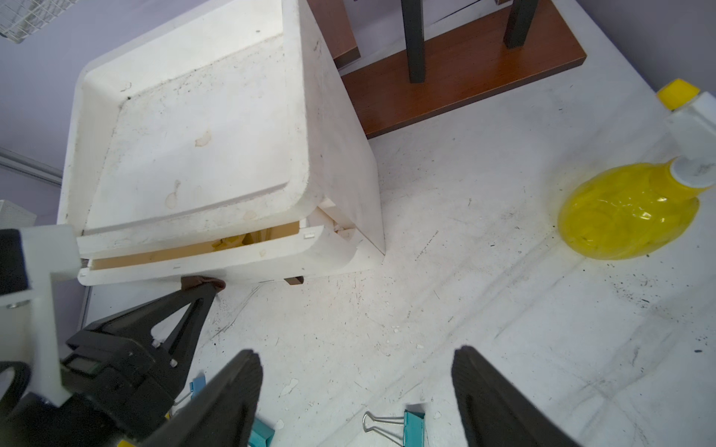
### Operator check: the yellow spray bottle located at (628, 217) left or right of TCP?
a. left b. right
b. right

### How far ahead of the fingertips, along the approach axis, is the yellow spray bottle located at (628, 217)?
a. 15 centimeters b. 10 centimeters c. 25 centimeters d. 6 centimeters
a. 15 centimeters

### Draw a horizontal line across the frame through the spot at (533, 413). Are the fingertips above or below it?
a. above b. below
a. above

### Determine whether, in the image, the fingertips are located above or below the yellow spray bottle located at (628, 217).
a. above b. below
b. below

